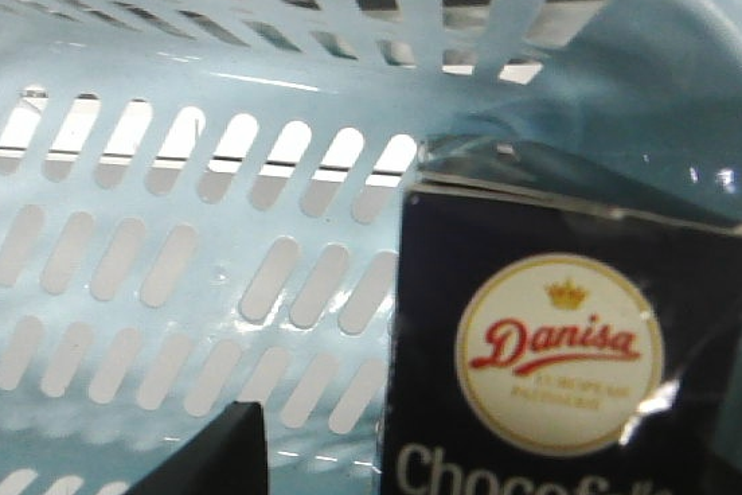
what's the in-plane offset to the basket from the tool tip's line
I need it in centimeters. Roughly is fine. left by 7 centimetres / up by 4 centimetres
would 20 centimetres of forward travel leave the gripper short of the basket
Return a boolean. false
